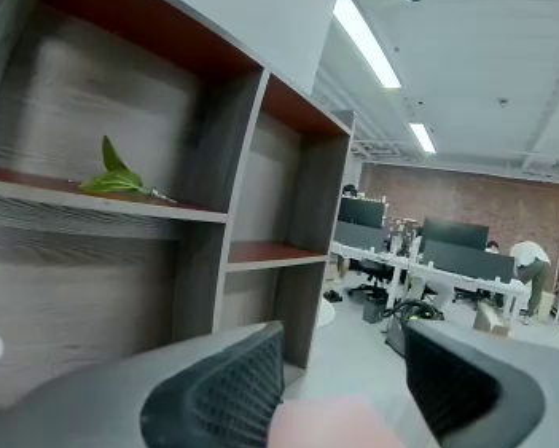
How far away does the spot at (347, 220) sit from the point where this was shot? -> 2.61 m.
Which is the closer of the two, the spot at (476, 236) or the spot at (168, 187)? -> The spot at (168, 187).
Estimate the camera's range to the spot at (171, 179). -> 0.38 m.
